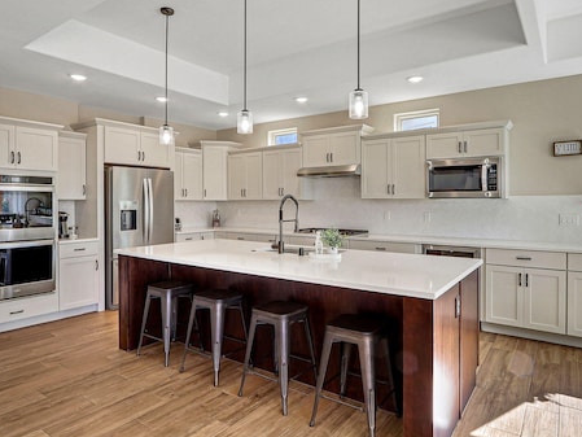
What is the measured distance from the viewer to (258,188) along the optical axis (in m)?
6.09

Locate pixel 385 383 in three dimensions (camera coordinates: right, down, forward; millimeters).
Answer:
(596, 1029, 2473)

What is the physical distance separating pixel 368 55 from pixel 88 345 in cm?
390

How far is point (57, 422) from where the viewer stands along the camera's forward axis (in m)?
2.43

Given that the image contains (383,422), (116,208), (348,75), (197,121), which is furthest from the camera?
(197,121)

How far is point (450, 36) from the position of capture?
3428 mm

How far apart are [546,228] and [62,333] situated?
16.6 feet

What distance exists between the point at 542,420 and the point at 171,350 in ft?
9.32

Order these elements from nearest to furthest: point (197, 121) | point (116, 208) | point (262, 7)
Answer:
point (262, 7)
point (116, 208)
point (197, 121)

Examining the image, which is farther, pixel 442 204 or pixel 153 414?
pixel 442 204

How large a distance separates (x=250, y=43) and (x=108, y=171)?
7.82ft

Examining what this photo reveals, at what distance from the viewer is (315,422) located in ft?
7.77

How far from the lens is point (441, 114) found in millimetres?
4631

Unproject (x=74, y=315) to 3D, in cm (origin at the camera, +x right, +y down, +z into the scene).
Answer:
(-255, 114, 471)

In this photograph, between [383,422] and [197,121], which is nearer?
[383,422]

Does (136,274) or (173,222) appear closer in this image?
(136,274)

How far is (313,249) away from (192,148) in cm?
376

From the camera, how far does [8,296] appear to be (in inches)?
159

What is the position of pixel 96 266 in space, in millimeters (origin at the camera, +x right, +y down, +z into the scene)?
(-2366, 578, 4843)

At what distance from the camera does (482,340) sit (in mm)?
3767

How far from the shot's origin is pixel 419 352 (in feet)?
6.37

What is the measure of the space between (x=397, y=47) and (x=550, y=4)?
127 centimetres

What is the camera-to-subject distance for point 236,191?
6.37m
